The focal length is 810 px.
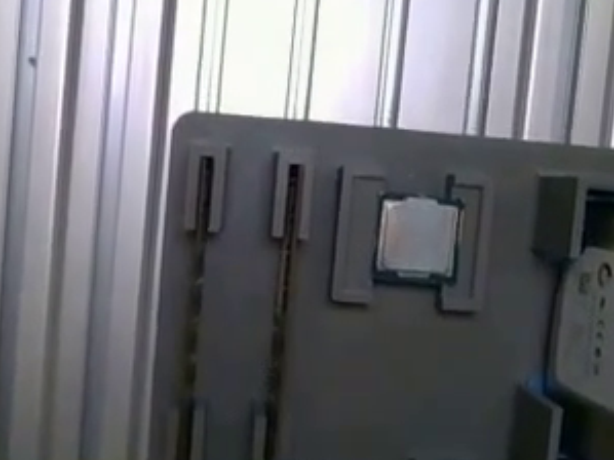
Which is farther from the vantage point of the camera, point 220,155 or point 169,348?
point 169,348

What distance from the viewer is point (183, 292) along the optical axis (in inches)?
13.66

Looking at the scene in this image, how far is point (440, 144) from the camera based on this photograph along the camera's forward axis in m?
0.355

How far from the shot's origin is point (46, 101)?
34.1cm

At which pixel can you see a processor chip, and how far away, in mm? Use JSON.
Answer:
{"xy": [415, 237], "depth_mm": 344}

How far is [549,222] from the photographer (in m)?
0.346

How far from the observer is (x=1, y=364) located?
347 millimetres

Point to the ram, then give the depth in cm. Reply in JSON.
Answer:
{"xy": [282, 333], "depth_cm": 35.0}

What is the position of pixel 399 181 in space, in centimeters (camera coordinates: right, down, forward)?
(3.9, -2.1, 35.1)

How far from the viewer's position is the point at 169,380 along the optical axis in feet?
1.143

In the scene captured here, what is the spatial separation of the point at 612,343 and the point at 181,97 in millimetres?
198

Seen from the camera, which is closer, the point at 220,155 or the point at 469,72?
the point at 220,155

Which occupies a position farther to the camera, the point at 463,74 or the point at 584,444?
the point at 463,74

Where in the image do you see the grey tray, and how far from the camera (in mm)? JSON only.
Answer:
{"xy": [403, 391], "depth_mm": 359}

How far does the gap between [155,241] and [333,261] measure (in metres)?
0.078

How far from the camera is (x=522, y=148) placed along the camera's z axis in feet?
1.178

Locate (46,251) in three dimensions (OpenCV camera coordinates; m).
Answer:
(-0.114, 0.009, 0.345)

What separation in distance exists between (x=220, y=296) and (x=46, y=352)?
0.081 m

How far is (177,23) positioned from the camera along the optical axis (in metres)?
0.346
